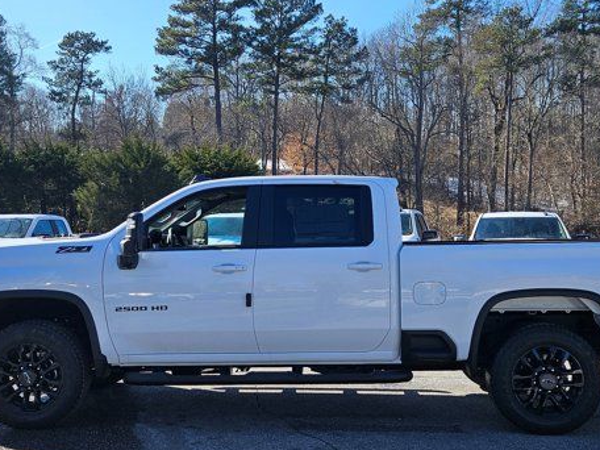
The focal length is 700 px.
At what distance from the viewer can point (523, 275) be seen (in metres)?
5.50

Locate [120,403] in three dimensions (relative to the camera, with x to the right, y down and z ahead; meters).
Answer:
(-1.74, 1.73, 6.83)

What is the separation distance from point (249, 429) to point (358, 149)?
54.6m

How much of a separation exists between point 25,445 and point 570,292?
4463mm

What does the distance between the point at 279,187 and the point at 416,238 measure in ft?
26.2

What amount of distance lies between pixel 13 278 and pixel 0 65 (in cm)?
5335

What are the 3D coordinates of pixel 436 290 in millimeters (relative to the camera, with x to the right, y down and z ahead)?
(1095, 523, 5583)

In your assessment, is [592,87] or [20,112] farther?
[20,112]

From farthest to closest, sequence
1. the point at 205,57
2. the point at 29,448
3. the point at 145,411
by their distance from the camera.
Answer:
the point at 205,57 > the point at 145,411 > the point at 29,448

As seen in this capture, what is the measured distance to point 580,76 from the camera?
47.9 metres

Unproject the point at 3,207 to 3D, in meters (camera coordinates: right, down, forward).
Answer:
(-13.16, -0.79, 31.38)

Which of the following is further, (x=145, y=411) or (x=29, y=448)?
(x=145, y=411)

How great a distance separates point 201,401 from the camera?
687 centimetres

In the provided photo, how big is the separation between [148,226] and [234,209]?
2.48ft

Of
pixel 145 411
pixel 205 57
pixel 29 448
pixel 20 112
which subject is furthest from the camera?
pixel 20 112

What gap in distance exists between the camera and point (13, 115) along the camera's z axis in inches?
2317

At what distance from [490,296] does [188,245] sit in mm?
2551

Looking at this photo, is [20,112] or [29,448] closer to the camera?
[29,448]

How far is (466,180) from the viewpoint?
181 feet

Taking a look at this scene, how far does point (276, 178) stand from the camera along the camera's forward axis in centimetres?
594

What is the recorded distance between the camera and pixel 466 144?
5645cm

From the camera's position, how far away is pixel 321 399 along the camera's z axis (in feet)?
22.6

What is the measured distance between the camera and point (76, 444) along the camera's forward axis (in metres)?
5.52
